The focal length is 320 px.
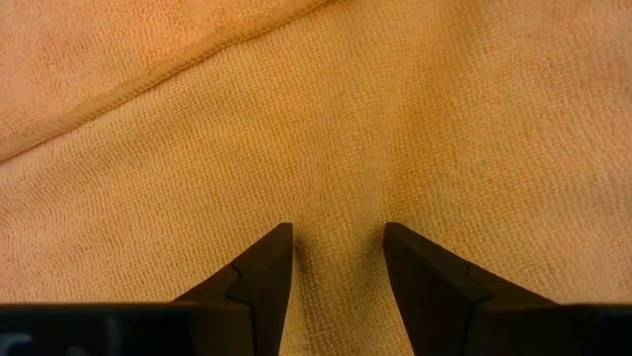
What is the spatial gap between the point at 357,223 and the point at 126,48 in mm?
116

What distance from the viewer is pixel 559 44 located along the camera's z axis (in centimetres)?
10.6

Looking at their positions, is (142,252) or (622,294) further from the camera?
(142,252)

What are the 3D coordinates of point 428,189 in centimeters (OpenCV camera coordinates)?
(3.9, 0.3, 10.9)

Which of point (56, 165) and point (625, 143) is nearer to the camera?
point (625, 143)

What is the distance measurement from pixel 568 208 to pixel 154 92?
0.505 ft

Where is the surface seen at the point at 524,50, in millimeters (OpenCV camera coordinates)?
(72, -44, 108)

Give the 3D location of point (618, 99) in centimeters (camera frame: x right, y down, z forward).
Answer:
(9.8, -2.6, 10.2)

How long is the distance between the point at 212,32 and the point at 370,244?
0.329 ft

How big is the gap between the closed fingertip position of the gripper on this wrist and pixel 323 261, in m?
0.012

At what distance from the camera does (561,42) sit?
0.106 m

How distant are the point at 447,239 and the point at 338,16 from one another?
0.289 feet

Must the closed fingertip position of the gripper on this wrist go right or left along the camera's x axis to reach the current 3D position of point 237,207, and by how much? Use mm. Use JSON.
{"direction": "left", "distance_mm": 39}

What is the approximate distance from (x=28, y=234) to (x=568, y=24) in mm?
219

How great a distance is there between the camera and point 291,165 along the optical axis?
4.55 inches

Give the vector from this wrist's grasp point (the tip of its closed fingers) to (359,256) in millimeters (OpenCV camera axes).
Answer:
(5, 8, 1)

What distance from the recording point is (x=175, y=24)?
127 millimetres

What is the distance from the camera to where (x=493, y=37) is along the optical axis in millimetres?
109

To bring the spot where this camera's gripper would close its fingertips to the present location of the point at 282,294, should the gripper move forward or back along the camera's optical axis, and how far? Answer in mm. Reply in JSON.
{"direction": "back", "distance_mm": 24}

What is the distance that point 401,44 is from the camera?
0.369ft

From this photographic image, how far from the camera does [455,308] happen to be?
65 millimetres

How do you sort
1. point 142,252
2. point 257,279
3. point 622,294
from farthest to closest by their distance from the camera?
point 142,252, point 622,294, point 257,279

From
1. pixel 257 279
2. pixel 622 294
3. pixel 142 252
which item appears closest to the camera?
pixel 257 279

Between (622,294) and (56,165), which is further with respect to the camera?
(56,165)

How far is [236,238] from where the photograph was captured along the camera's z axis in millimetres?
118

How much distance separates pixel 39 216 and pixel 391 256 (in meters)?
0.143

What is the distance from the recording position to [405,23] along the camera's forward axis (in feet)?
0.370
